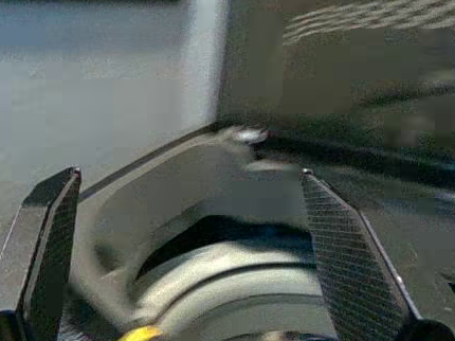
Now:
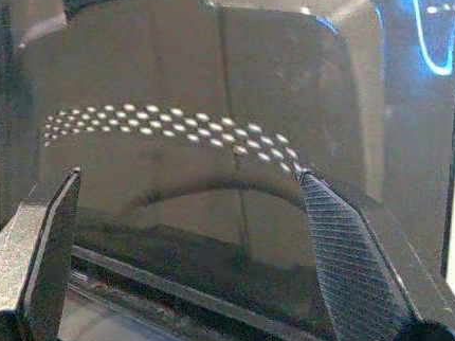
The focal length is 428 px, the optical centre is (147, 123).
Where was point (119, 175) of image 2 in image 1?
[383, 67]
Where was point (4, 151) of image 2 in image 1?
[230, 47]
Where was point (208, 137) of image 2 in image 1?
out of view
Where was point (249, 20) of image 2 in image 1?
out of view
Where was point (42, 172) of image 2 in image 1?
[279, 66]
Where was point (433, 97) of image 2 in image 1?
out of view
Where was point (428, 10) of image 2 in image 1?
out of view
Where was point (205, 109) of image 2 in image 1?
out of view
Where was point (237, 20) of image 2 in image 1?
out of view
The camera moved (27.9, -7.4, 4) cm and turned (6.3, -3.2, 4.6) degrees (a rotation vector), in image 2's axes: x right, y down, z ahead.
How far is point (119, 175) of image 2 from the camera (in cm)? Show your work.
Same point in image 1: (383, 67)
Lens distortion: small
Corrected for the turn = (383, 67) rotated by (-6.3, 3.2, -4.6) degrees = (409, 93)
Parallax in x = 409 − 119 = 290 px
Pixels from centre = 409 − 147 = 262 px
Depth = (focal length × move right − pixels from centre × move ahead) ÷ parallax = (428 × 27.9 − 262 × 4) ÷ 290 = (11941.2 − 1048) ÷ 290 = 10893.2 ÷ 290 = 37.6 cm
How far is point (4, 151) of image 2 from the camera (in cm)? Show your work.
Same point in image 1: (230, 47)
Lens distortion: small
Corrected for the turn = (230, 47) rotated by (-6.3, 3.2, -4.6) degrees = (249, 87)
Parallax in x = 249 − 4 = 245 px
Pixels from centre = 249 − 147 = 102 px
Depth = (focal length × move right − pixels from centre × move ahead) ÷ parallax = (428 × 27.9 − 102 × 4) ÷ 245 = (11941.2 − 408) ÷ 245 = 11533.2 ÷ 245 = 47.1 cm
